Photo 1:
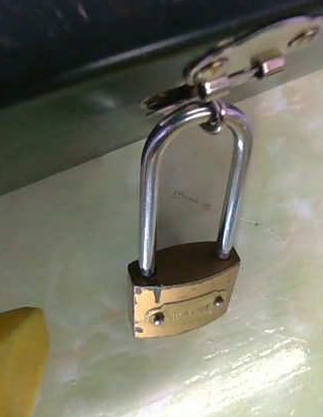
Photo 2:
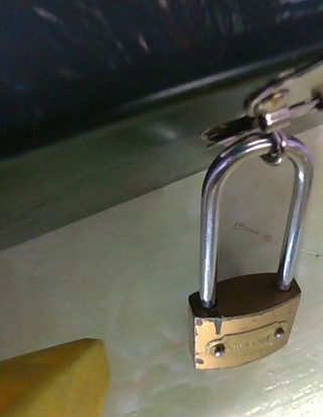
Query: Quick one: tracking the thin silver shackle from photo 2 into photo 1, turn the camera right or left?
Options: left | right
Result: left
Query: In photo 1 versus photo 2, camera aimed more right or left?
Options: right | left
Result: right
